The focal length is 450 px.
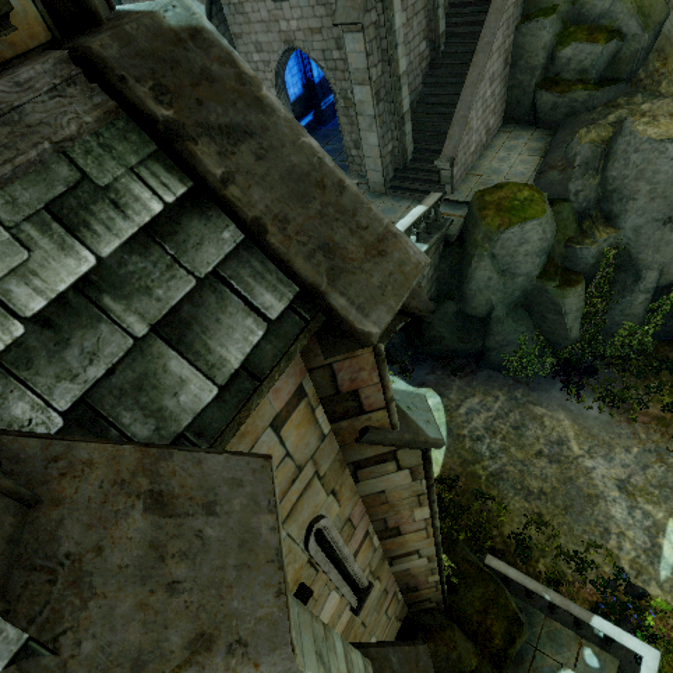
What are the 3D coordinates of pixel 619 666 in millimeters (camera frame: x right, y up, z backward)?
(6429, -7498, -11267)

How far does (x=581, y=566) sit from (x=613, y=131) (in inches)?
515

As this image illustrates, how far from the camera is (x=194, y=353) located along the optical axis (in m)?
2.54

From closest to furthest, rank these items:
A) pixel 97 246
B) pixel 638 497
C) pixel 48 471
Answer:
pixel 48 471 < pixel 97 246 < pixel 638 497

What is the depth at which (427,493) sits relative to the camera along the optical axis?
19.9ft

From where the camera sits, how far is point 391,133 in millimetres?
15672

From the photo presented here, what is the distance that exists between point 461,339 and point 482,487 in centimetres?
520

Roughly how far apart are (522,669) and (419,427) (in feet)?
33.5

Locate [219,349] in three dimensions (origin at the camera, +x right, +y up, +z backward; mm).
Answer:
(-693, -69, -2608)

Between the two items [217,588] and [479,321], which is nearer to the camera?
[217,588]

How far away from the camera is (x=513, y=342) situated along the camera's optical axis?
1675cm

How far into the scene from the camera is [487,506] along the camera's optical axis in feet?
48.6

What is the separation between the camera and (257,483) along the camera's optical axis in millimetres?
2220

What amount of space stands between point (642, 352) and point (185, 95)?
62.8 ft

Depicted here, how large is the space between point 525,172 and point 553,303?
15.7ft

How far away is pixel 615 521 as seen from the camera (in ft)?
46.8

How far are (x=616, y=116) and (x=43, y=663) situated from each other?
1940 cm

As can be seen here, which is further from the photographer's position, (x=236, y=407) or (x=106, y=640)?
(x=236, y=407)

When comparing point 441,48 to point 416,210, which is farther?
point 441,48

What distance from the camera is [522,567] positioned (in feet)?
44.4

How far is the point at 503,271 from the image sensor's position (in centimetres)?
1475

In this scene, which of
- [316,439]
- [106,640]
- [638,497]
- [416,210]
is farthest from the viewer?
[638,497]

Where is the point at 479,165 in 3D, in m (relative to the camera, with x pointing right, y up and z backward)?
(5.30, 6.44, -16.59)
